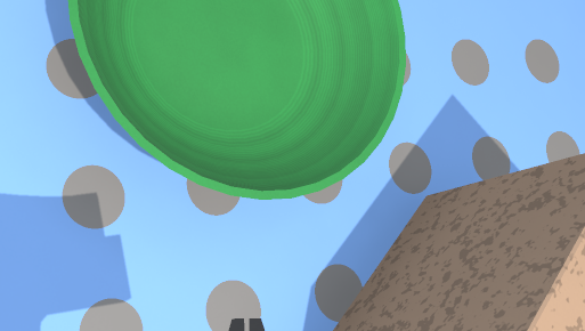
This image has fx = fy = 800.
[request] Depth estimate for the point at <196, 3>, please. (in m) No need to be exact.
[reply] Roughly 0.30 m.
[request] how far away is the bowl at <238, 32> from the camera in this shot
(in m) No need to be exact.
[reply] Depth: 0.30 m.
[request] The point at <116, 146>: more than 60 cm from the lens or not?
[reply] No
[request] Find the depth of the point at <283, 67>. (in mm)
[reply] Somewhere near 308 mm.
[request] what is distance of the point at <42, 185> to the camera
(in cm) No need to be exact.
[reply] It's 26 cm away.
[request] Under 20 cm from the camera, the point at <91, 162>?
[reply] No
